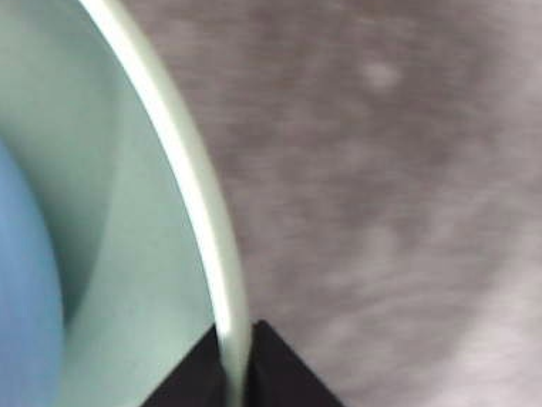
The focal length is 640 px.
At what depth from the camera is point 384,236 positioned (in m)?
0.158

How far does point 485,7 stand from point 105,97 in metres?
0.087

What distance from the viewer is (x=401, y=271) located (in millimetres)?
157

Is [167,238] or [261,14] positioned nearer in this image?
[167,238]

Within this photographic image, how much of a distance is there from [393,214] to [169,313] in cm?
5.9

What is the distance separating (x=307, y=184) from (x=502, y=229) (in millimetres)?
48

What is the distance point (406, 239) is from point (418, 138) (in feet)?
0.080

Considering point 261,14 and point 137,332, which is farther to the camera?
point 261,14

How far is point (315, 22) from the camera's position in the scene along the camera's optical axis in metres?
0.165

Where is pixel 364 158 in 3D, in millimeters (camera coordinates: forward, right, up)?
(160, 23, 11)

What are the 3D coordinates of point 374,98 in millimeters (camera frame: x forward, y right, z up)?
(158, 25, 26)

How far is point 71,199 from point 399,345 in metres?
0.086

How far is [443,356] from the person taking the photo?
0.503 ft

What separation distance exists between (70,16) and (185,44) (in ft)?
0.169

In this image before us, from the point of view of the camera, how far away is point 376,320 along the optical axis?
0.161 meters

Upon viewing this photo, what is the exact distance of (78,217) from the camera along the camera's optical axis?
0.490 ft

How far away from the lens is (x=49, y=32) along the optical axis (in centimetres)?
14.2

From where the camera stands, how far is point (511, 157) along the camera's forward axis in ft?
0.472

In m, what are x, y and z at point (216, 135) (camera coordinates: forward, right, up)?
(0.181, -0.015, 0.019)

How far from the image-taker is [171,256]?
13.8 cm
